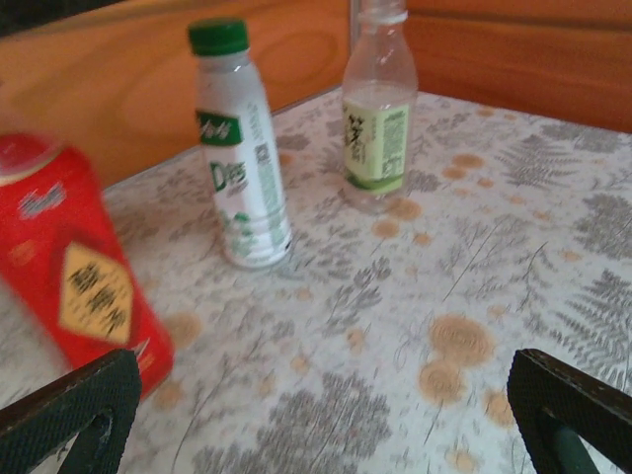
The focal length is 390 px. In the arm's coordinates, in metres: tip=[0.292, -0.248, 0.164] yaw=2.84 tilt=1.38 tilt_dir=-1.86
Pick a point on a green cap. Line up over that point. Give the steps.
Green cap: at (217, 36)
Where the gripper would land: below the image
Error right in the image ≈ -0.064 m
Error up in the image ≈ 0.215 m
Image right, in the arm's axes = (cos(yaw), sin(yaw)) = (cos(2.84), sin(2.84)) = (-0.955, 0.297)
Image up, in the arm's axes = (-sin(yaw), cos(yaw)) = (-0.297, -0.955)
Move = error right × image right + error up × image up = -0.064 × (-0.955, 0.297) + 0.215 × (-0.297, -0.955) = (-0.003, -0.224) m
New position = tip + move = (0.292, -0.248) + (-0.003, -0.224) = (0.289, -0.472) m
Length of the move = √((-0.003)² + (-0.224)²) = 0.224 m
Lined up already (within 0.02 m)? 0.224 ≥ 0.02, so no
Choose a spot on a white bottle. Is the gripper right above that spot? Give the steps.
White bottle: at (241, 189)
Where the gripper would land: below the image
Error right in the image ≈ -0.065 m
Error up in the image ≈ 0.204 m
Image right, in the arm's axes = (cos(yaw), sin(yaw)) = (cos(2.84), sin(2.84)) = (-0.955, 0.297)
Image up, in the arm's axes = (-sin(yaw), cos(yaw)) = (-0.297, -0.955)
Move = error right × image right + error up × image up = -0.065 × (-0.955, 0.297) + 0.204 × (-0.297, -0.955) = (0.001, -0.214) m
New position = tip + move = (0.292, -0.248) + (0.001, -0.214) = (0.293, -0.462) m
Length of the move = √(0.001² + (-0.214)²) = 0.214 m
Lined up (within 0.02 m)? 0.214 ≥ 0.02, so no
